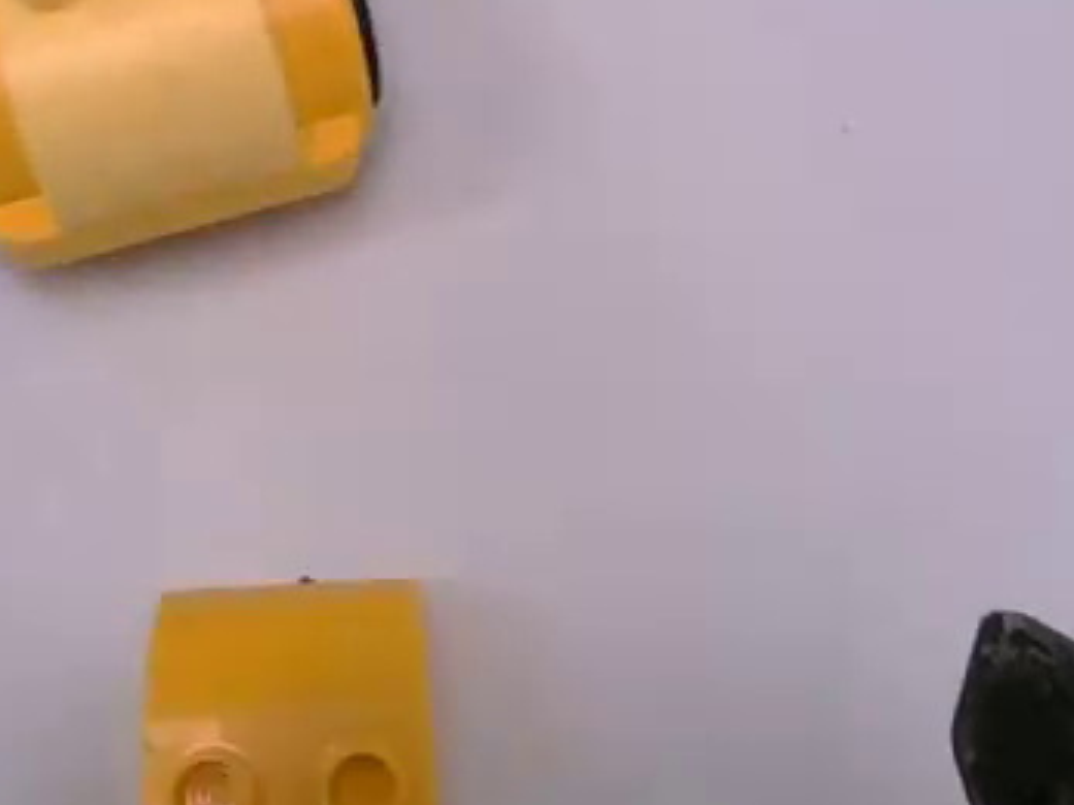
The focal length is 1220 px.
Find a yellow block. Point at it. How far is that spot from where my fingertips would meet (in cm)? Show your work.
Where the fingertips would meet: at (371, 691), depth ≈ 9.5 cm
Yellow block: at (286, 781), depth ≈ 12.3 cm
Forward = object depth - fingertip depth = 12.3 - 9.5 = 2.8 cm
Right of the fingertips ≈ -0.8 cm
Down from the fingertips ≈ 2.0 cm
Total distance = √(forward² + right² + down²) = √(2.8² + (-0.8)² + 2.0²) = 3.5 cm
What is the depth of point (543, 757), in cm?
14.8
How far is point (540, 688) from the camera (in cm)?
15.1
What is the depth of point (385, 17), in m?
0.189
